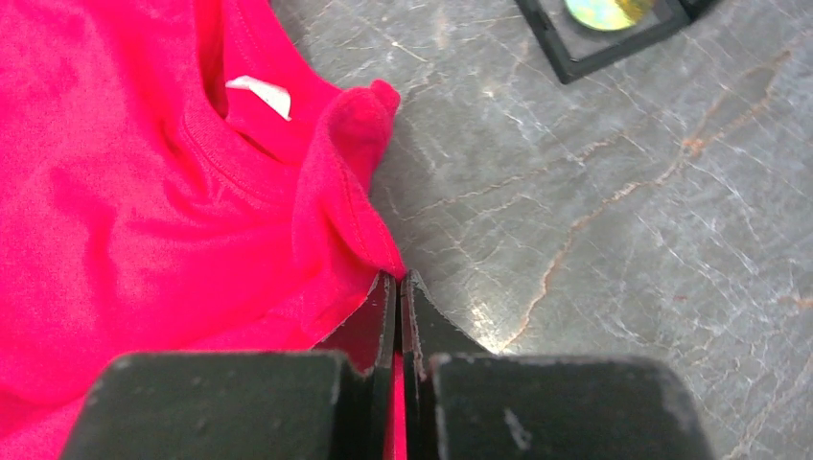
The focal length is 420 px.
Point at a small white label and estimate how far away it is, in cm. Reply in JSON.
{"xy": [275, 96], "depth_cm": 21.5}
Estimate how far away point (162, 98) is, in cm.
22.4
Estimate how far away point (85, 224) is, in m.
0.218
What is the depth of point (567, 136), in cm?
21.4
